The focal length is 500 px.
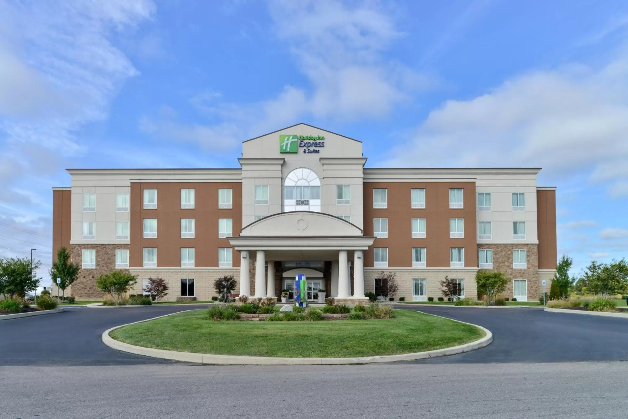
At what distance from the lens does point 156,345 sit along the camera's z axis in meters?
14.4

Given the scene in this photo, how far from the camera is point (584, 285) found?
62594mm

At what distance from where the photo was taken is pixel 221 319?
20.9m

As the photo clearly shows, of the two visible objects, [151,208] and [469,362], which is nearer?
[469,362]

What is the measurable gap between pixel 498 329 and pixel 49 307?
26711 millimetres

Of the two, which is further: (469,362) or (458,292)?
(458,292)

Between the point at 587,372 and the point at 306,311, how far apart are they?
12907 millimetres

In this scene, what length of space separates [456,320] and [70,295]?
42.0m

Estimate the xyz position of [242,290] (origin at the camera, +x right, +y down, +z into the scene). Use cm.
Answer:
(-487, 554, 3425)

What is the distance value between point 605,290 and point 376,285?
19.3 m

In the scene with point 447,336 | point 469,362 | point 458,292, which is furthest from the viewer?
point 458,292

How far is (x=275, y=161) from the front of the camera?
155 ft

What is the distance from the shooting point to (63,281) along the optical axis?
4728 centimetres

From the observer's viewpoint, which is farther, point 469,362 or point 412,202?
point 412,202

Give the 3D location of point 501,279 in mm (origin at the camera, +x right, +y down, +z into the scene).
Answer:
(17237, 6443, 45812)

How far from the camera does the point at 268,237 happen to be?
34562 mm

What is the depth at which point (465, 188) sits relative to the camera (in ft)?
160

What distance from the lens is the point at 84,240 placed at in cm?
5056

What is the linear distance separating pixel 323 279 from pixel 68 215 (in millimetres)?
27805

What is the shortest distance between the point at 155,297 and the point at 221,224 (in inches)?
364

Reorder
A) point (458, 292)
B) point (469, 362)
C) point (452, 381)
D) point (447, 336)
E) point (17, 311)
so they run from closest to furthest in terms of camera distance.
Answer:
point (452, 381) → point (469, 362) → point (447, 336) → point (17, 311) → point (458, 292)

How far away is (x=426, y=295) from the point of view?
47719 millimetres

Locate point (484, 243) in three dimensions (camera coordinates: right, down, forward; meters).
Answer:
(17.10, 3.36, 49.97)
